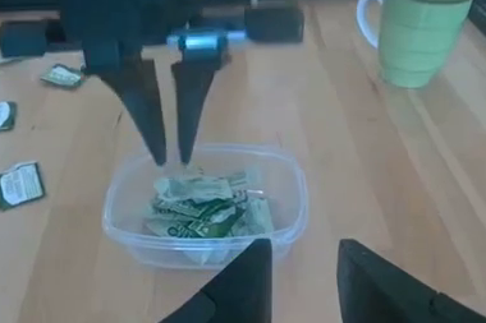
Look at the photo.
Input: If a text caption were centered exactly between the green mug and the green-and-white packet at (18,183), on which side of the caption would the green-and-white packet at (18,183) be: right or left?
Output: Left
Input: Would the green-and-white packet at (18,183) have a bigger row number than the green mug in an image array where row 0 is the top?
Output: Yes
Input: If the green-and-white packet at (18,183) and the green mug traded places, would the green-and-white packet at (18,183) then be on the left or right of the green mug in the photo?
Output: Right
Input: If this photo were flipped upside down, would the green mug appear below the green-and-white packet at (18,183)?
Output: Yes
